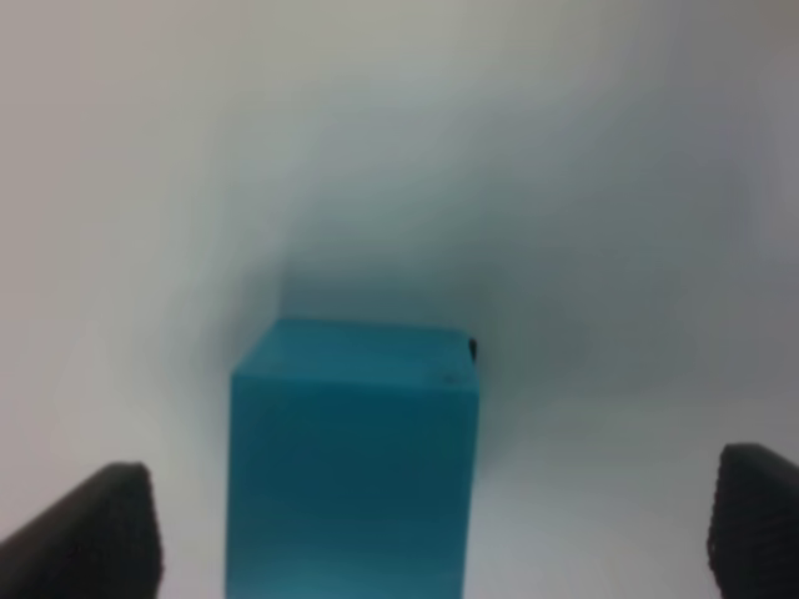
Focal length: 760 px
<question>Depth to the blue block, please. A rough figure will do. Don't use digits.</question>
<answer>twelve centimetres</answer>
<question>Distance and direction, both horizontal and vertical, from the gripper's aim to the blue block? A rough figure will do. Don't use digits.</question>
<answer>one centimetre left, one centimetre up</answer>
